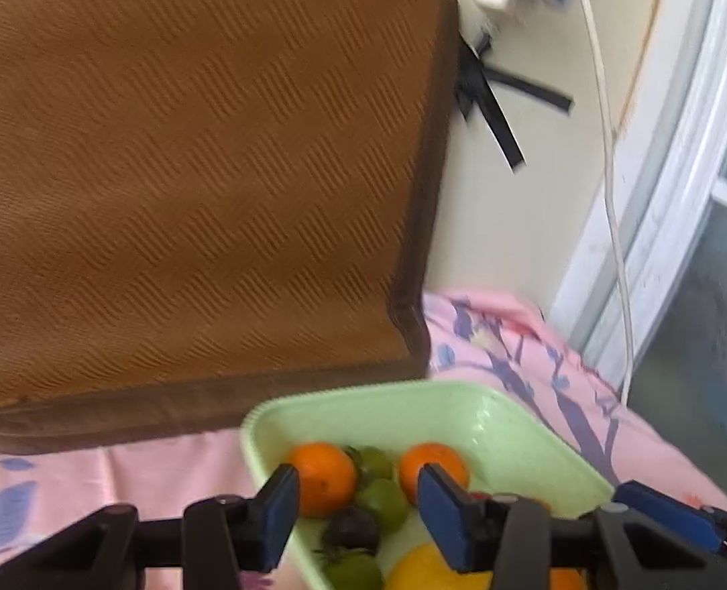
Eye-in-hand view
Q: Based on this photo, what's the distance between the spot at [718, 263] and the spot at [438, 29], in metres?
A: Approximately 0.375 m.
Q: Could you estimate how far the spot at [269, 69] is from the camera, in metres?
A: Roughly 0.297 m from the viewpoint.
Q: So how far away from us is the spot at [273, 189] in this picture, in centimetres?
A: About 33.6 cm from the camera.
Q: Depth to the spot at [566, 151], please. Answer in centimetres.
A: I'd estimate 49.7 cm.
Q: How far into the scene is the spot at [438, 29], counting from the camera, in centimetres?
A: 33.7 cm from the camera.
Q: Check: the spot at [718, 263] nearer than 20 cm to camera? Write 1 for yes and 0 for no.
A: 0
